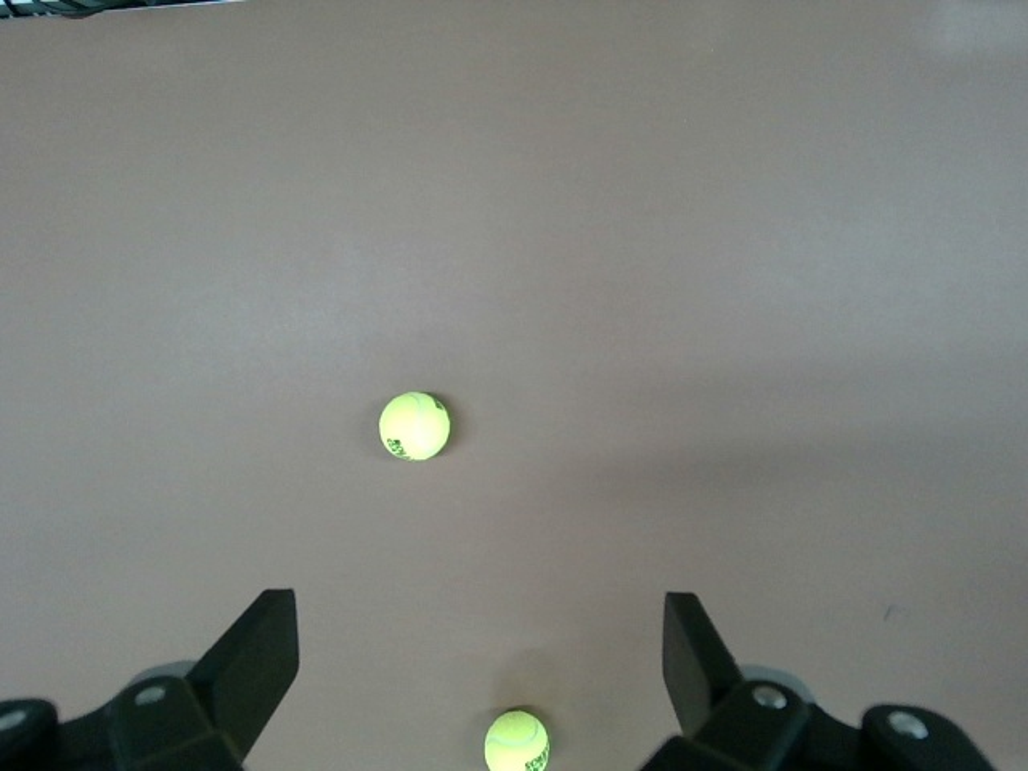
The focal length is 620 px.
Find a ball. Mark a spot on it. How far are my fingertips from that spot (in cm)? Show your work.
Where the fingertips would meet: at (479, 627), depth ≈ 16.4 cm
Ball: at (415, 421), depth ≈ 59.5 cm
Forward = object depth - fingertip depth = 59.5 - 16.4 = 43.1 cm
Right of the fingertips ≈ -8.9 cm
Down from the fingertips ≈ -3.4 cm
Distance = √(forward² + right² + down²) = √(43.1² + (-8.9)² + (-3.4)²) = 44.1 cm
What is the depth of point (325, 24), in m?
0.616
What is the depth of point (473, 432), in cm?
65.1
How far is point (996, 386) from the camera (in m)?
0.645
